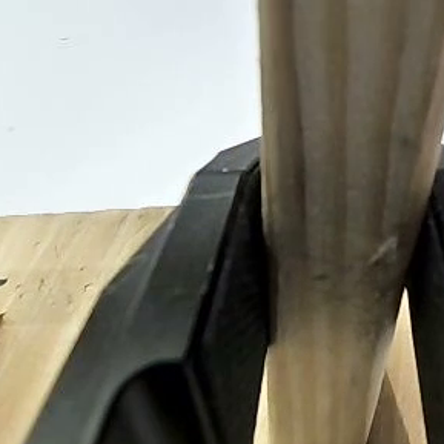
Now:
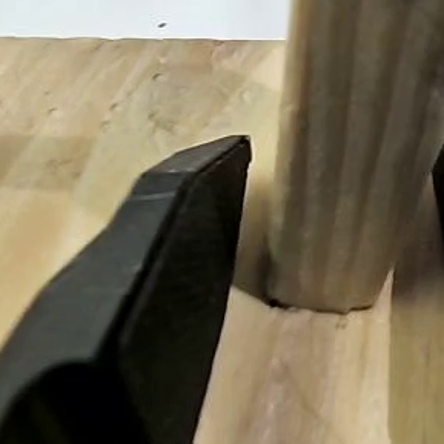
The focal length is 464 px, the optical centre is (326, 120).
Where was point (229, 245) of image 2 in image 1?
on the gripper
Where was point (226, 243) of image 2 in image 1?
on the gripper
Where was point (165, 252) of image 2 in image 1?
on the gripper
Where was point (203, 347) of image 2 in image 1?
on the gripper
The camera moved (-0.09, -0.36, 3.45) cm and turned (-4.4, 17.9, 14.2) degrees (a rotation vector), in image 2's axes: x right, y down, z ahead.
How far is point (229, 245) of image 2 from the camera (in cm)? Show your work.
In image 1: it moves with the camera, so can't triangulate
Depth ≈ 8.7 cm
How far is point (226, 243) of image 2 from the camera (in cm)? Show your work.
In image 1: it moves with the camera, so can't triangulate
Depth ≈ 8.5 cm
